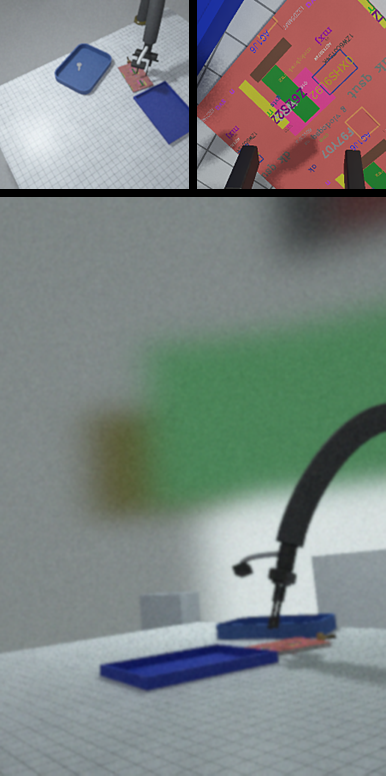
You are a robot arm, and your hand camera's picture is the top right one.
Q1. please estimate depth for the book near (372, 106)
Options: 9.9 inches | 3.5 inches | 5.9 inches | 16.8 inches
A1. 5.9 inches

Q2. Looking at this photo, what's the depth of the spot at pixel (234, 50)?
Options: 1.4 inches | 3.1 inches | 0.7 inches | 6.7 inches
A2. 6.7 inches

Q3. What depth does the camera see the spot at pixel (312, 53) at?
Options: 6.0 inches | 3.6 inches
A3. 6.0 inches

